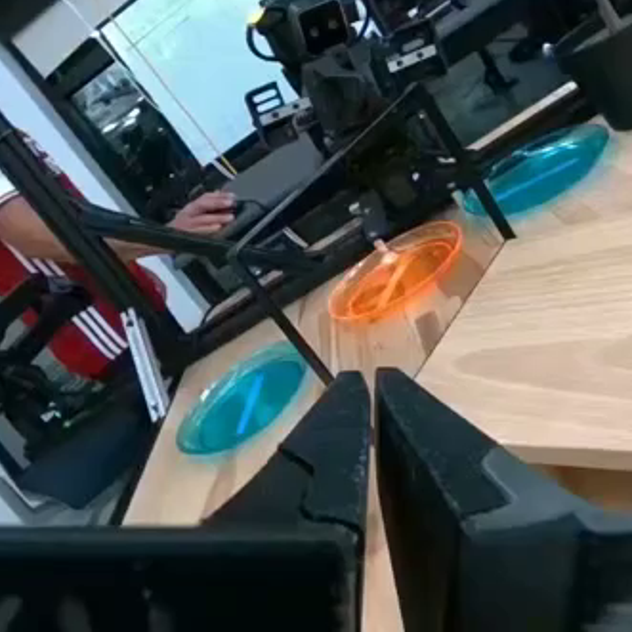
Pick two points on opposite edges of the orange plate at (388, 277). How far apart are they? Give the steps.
Real size ≈ 16.5 cm
Opposite edges: (334, 318), (457, 227)
Size in pixels = √((457 − 334)² + (318 − 227)²) = 153 px
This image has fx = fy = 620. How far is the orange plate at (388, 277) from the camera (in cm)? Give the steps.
Depth = focal length × real size ÷ size in pixels = 620 × 16.5 ÷ 153 = 66.9 cm
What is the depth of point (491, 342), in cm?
36.4
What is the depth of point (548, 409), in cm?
29.5
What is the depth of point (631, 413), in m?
0.26
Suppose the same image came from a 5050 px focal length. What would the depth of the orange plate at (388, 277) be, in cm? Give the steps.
Depth = focal length × real size ÷ size in pixels = 5050 × 16.5 ÷ 153 = 544.6 cm
